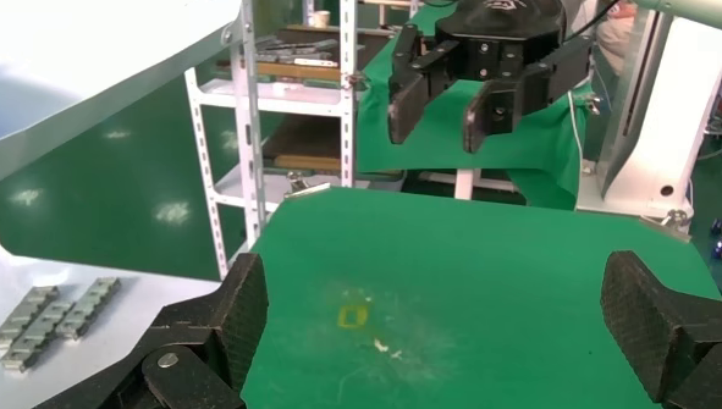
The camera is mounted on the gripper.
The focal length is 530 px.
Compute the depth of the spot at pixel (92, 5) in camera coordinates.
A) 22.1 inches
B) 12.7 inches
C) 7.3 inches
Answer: A)
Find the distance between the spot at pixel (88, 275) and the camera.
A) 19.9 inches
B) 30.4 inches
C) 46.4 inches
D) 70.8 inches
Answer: B)
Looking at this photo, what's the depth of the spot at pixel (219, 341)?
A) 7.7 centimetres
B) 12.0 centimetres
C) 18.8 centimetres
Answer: B)
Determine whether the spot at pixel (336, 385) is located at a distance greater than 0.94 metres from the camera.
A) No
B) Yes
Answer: A)
